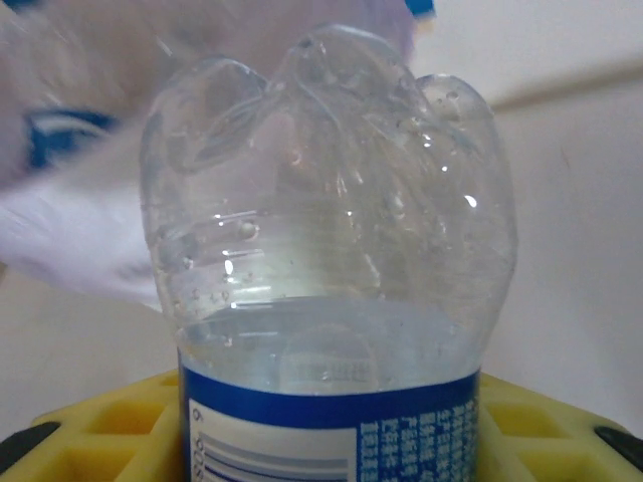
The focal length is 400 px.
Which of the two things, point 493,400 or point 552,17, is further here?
point 552,17

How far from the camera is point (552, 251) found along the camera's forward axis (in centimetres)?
35.8

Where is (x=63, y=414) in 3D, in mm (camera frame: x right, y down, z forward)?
(-44, 30, 67)

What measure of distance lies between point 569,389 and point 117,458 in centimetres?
33.5

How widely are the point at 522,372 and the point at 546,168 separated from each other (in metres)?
0.214

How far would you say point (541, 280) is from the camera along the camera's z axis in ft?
1.141

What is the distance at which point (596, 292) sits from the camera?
32.7 cm

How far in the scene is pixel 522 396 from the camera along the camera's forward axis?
2.90 inches

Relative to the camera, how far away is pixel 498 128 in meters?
0.455

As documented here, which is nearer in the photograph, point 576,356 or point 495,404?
point 495,404

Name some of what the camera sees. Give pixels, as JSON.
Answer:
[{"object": "blue label", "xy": [412, 432]}]

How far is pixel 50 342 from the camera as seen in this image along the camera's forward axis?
54.0 centimetres

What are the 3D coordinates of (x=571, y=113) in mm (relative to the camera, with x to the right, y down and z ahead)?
(278, -140, 432)

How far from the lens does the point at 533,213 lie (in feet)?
1.259

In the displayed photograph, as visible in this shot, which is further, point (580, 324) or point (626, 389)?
point (580, 324)

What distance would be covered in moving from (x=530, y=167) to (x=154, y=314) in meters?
0.471

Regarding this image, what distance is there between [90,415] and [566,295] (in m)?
0.366

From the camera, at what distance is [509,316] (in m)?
0.342
